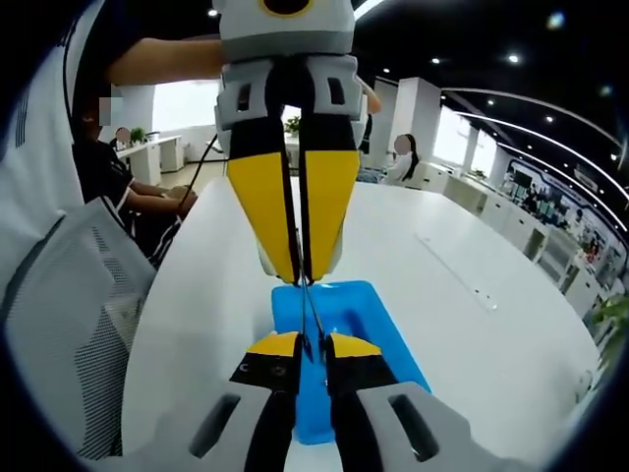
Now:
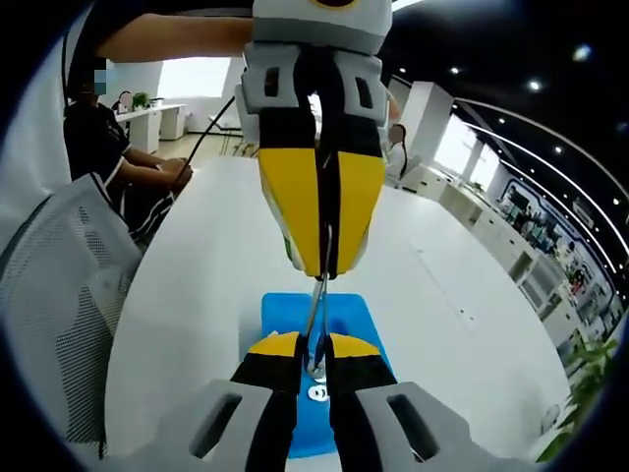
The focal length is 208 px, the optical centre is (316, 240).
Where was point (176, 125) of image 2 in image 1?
[175, 156]
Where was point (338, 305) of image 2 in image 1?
[347, 296]
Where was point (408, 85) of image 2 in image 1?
[394, 84]
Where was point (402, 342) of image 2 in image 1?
[418, 329]
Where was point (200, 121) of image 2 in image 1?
[197, 150]
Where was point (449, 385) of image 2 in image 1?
[473, 366]
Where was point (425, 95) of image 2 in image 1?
[412, 92]
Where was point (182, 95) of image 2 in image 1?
[177, 127]
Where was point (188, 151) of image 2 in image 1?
[189, 179]
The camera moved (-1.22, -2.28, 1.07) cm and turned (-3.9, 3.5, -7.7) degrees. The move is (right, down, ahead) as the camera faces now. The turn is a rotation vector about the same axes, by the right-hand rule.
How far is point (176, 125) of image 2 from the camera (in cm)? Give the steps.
In image 1: (175, 156)
Lens distortion: too large to triangulate
Estimated depth ~ 286.0 cm
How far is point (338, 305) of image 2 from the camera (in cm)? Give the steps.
In image 1: (347, 296)
Lens distortion: small
Without the rotation = (347, 296) rotated by (3.9, -3.5, 7.7) degrees = (327, 284)
Disparity in y = 284 - 305 = -21 px
Pixels from centre = 284 - 240 = 44 px
Depth = (focal length * move down - pixels from centre * move ahead) / disparity = (208 * (-2.28) - 44 * 1.07) / (-21) = (-474.24 - 47.08) / (-21) = -521.32 / (-21) = 24.8 cm
